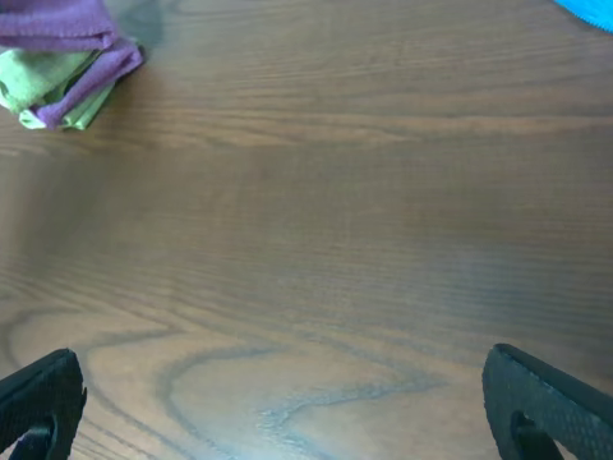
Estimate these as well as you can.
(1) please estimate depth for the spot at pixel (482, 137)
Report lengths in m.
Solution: Approximately 0.317 m.
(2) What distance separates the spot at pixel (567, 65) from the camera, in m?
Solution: Approximately 0.321 m.
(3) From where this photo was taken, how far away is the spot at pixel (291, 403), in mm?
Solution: Approximately 274 mm.
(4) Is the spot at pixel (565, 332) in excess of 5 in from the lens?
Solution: Yep.
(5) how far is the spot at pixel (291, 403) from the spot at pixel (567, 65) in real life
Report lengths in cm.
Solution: Approximately 31.6 cm.
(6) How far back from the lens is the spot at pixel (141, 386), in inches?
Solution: Approximately 12.4 in.
